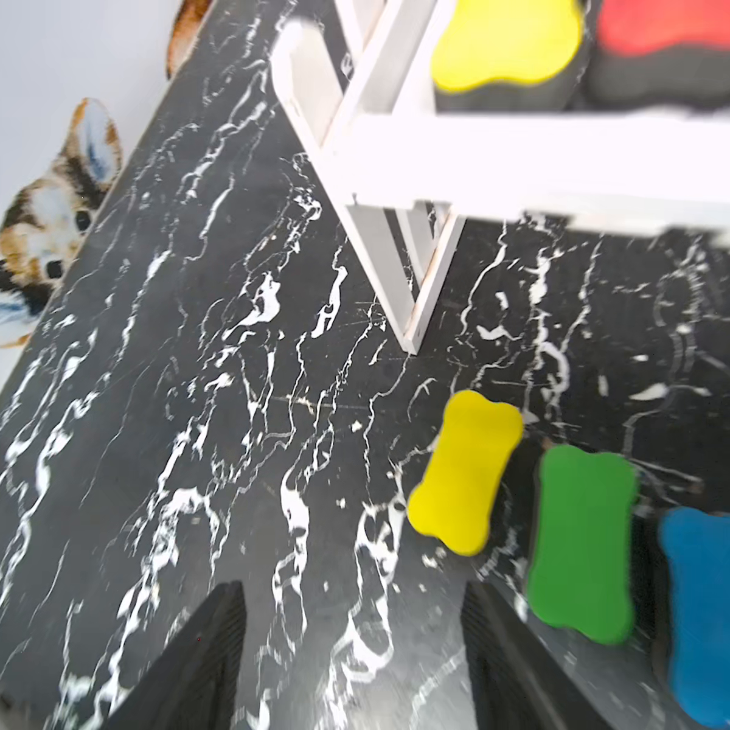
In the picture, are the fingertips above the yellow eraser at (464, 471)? no
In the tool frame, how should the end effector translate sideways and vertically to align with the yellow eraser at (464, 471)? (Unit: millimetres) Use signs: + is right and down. +49, +46
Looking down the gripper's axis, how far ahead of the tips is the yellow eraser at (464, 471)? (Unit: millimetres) 100
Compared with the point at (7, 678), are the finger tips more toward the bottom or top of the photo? top
